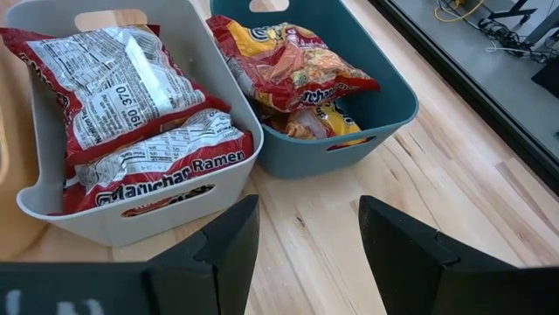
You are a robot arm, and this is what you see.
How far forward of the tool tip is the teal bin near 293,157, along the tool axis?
About 11.6 centimeters along the axis.
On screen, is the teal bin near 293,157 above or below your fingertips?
In the 2D image, the teal bin near 293,157 is above the fingertips.
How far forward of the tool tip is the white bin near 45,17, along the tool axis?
About 17.1 centimeters along the axis.
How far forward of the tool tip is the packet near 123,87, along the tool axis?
About 10.7 centimeters along the axis.
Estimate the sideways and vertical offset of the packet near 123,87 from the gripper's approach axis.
The sideways and vertical offset from the gripper's axis to the packet near 123,87 is 12.3 centimeters left and 3.3 centimeters up.
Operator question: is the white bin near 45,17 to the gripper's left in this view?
Yes
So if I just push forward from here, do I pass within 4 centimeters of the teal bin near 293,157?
Yes
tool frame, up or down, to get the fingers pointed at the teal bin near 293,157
In the gripper frame, pointing straight at the teal bin near 293,157 requires the gripper to move down.
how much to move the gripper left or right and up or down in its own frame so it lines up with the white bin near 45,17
The gripper should go 21.3 centimeters left and 8.5 centimeters up.
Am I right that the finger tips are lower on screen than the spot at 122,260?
No.
